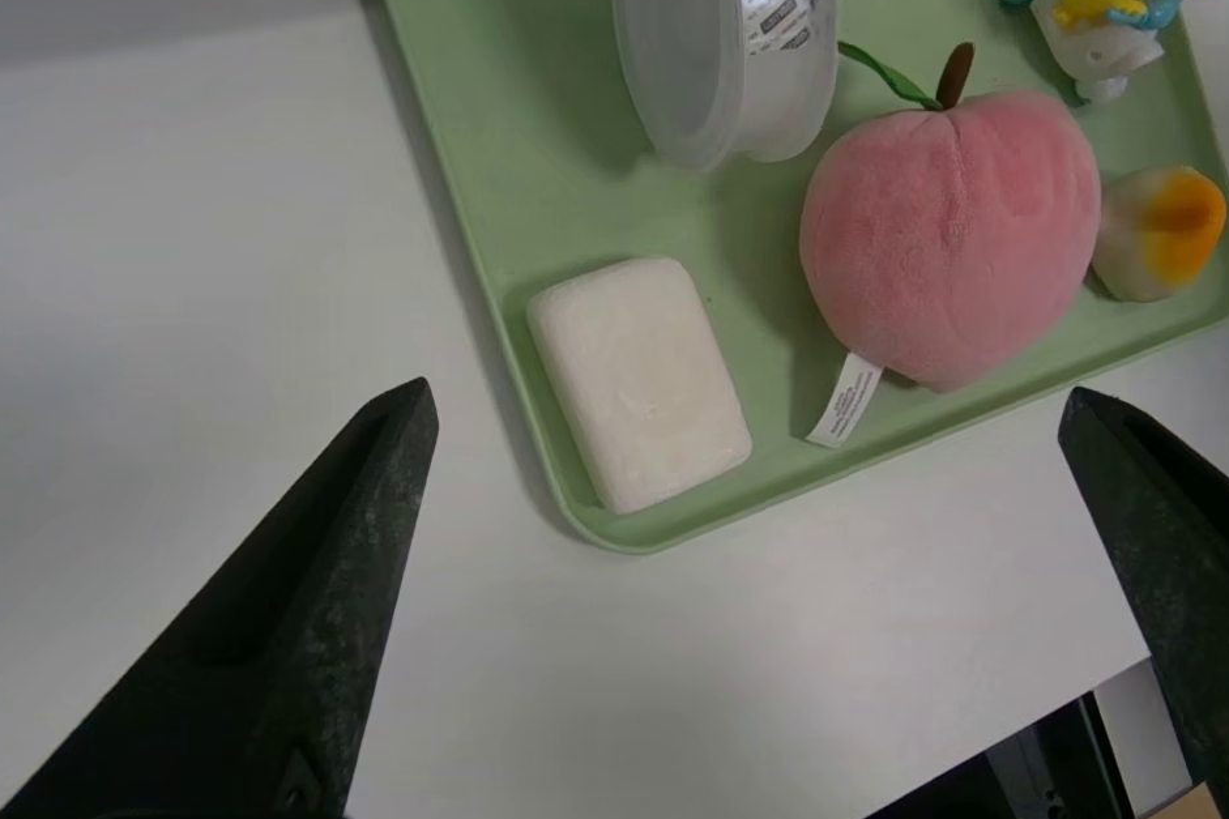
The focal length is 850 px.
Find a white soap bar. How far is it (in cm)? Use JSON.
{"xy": [632, 357], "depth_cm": 30.4}
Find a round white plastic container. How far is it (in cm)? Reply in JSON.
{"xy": [725, 21], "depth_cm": 25.3}
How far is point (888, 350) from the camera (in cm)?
32.2
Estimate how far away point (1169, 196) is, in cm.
38.0
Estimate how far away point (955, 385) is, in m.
0.346
